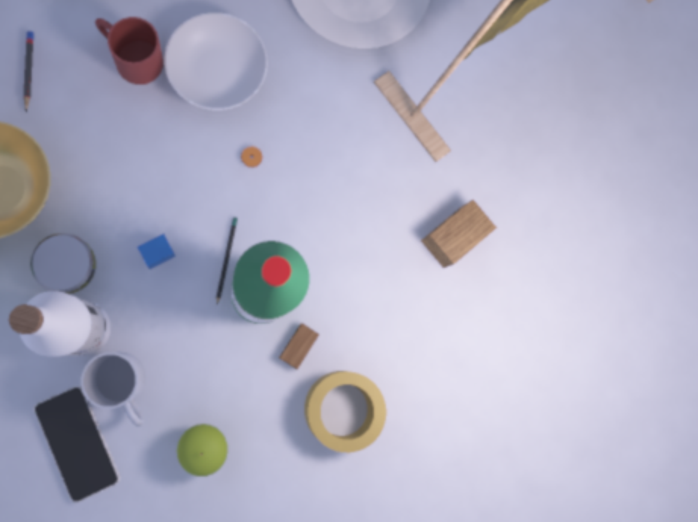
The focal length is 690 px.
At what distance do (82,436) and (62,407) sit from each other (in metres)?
0.049

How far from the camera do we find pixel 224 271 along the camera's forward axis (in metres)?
1.005

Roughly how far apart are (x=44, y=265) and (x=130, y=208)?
147 mm

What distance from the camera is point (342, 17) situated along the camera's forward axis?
109.3 centimetres

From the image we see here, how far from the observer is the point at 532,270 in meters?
1.099

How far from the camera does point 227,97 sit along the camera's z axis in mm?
1039

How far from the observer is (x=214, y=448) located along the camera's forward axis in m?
0.920

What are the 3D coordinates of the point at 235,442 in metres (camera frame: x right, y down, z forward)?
(-0.163, 0.260, 0.985)

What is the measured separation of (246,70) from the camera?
1.051m

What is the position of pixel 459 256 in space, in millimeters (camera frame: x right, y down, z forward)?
(160, -7, 1026)

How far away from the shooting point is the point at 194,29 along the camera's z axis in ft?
3.376

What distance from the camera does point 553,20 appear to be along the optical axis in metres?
1.161
